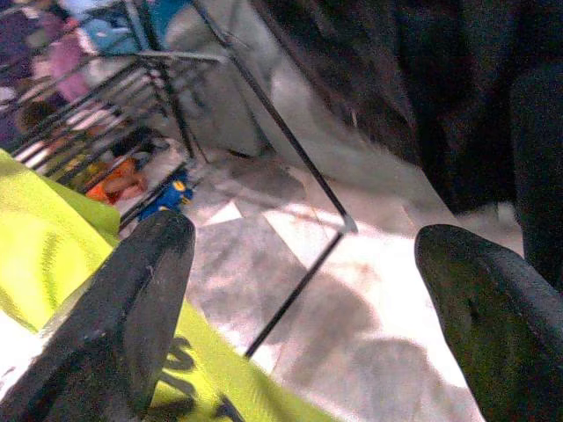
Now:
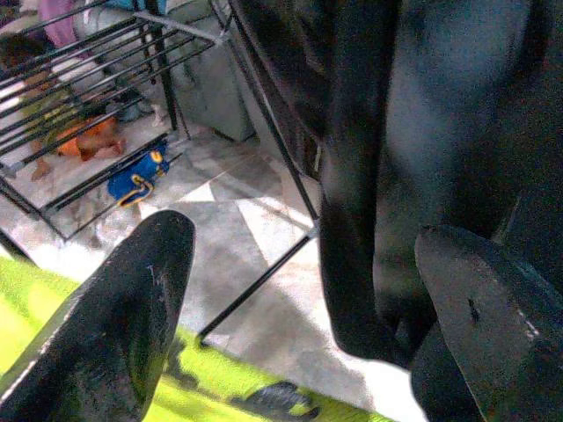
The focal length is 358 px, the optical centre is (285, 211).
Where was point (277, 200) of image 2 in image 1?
[303, 205]
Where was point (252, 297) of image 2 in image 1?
[295, 303]
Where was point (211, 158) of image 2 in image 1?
[231, 178]
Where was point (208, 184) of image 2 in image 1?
[232, 202]
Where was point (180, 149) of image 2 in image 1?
[201, 175]
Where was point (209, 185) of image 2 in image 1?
[234, 203]
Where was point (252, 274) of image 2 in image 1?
[291, 281]
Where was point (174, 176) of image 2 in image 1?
[199, 201]
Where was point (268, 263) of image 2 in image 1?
[306, 267]
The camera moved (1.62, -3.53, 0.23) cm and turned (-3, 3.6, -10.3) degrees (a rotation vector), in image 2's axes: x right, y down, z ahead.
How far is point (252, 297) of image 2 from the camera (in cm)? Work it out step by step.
Match in image 1: (295, 303)
Lens distortion: small
With the camera's turn undone = (295, 303) rotated by (3, -3.6, 10.3) degrees = (258, 282)
Parallax in y = 282 - 297 = -15 px
Pixels from centre = 282 - 211 = 71 px
Depth = (focal length * move down - pixels from centre * move ahead) / parallax = (358 * (-3.53) - 71 * 0.23) / (-15) = (-1263.74 - 16.33) / (-15) = -1280.07 / (-15) = 85.3 cm
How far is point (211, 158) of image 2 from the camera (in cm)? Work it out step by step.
Match in image 1: (231, 178)
Lens distortion: small
With the camera's turn undone = (231, 178) rotated by (3, -3.6, 10.3) degrees = (216, 147)
Parallax in y = 147 - 158 = -11 px
Pixels from centre = 147 - 211 = -64 px
Depth = (focal length * move down - pixels from centre * move ahead) / parallax = (358 * (-3.53) - (-64) * 0.23) / (-11) = (-1263.74 - (-14.72)) / (-11) = -1249.02 / (-11) = 113.5 cm
